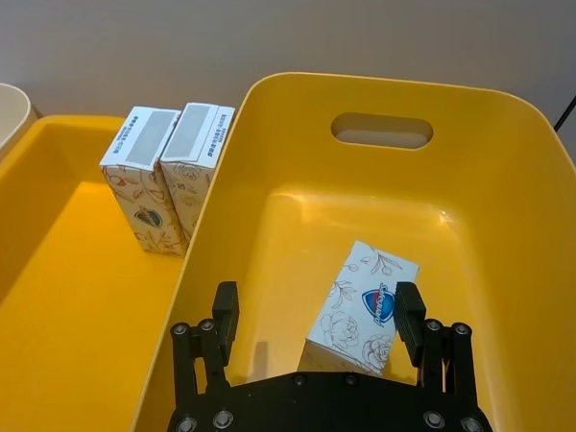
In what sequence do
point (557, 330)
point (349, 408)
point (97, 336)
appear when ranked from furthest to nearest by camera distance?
1. point (97, 336)
2. point (557, 330)
3. point (349, 408)

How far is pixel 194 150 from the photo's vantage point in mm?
237

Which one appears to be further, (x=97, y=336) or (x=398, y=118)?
(x=398, y=118)

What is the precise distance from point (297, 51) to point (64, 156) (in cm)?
21.9

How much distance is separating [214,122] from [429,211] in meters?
0.206

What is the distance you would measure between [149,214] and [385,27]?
0.202 meters

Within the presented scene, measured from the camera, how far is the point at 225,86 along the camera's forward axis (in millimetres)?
297

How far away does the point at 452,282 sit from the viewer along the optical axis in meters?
0.298

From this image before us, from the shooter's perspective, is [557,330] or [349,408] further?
[557,330]

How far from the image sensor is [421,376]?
13.1cm

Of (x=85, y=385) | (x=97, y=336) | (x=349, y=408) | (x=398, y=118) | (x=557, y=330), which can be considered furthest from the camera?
(x=398, y=118)

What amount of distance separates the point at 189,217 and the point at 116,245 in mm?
86

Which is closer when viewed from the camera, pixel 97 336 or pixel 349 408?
pixel 349 408

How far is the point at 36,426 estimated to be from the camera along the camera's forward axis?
0.758 feet

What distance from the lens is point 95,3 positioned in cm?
26.0

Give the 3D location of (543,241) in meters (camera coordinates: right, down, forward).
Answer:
(0.160, 0.016, 0.231)

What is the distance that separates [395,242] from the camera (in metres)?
0.322

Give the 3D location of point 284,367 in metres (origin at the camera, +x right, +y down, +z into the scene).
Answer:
(-0.002, 0.104, 0.259)

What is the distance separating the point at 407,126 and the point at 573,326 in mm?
174

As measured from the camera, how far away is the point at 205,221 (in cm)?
19.3

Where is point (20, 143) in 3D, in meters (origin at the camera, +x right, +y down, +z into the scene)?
(-0.204, -0.055, 0.289)

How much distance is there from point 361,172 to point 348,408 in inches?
9.61

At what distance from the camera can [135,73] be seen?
0.979 feet
